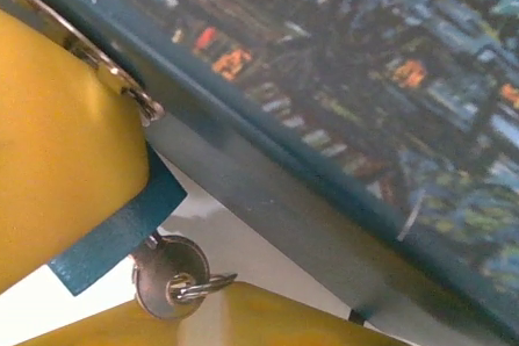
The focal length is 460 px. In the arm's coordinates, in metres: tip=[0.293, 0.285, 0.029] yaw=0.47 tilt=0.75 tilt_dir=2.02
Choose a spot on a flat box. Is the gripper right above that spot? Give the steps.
Flat box: at (380, 6)
Going straight down, the gripper lands at: (203, 307)
Offset right in the picture ≈ 0.017 m
Offset up in the picture ≈ 0.032 m
Picture right, in the arm's axes = (cos(yaw), sin(yaw)) = (cos(0.47), sin(0.47)) = (0.892, 0.453)
Picture up, in the arm's axes = (-sin(yaw), cos(yaw)) = (-0.453, 0.892)
Move = offset right × picture right + offset up × picture up = 0.017 × (0.892, 0.453) + 0.032 × (-0.453, 0.892) = (0.001, 0.036) m
Target = tip + move = (0.293, 0.285) + (0.001, 0.036) = (0.294, 0.321) m
Distance to move = √(0.001² + 0.036²) = 0.036 m
Lined up (within 0.02 m)? 0.036 ≥ 0.02, so no
